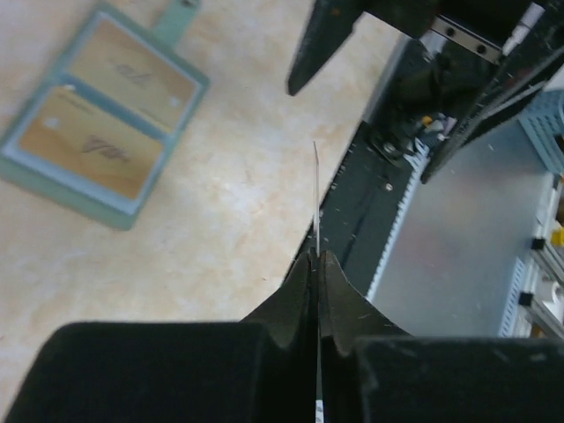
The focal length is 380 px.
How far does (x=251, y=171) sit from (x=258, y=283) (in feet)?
0.38

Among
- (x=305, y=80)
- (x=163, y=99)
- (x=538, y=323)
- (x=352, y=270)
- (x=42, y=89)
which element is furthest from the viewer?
(x=538, y=323)

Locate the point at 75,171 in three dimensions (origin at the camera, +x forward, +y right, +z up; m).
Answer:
(0.298, -0.153, 0.030)

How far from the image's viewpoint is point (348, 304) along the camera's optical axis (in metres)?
0.09

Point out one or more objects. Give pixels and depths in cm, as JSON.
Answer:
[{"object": "open holder", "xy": [174, 22], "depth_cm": 35.5}]

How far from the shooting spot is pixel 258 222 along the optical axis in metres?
0.40

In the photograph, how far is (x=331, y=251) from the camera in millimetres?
448

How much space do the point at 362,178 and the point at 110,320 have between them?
31.7 cm

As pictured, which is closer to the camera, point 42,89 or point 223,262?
point 42,89

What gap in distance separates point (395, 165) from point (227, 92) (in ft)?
0.82

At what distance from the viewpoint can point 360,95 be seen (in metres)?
0.49

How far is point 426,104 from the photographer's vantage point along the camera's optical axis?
0.47 meters

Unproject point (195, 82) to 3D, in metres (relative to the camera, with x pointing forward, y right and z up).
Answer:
(0.356, -0.078, 0.118)

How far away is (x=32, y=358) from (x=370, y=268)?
13.83 inches

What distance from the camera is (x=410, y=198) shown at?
20.83 inches

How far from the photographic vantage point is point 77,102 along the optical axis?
0.987ft

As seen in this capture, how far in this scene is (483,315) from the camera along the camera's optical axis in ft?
2.08

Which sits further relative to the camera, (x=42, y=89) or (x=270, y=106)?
(x=270, y=106)
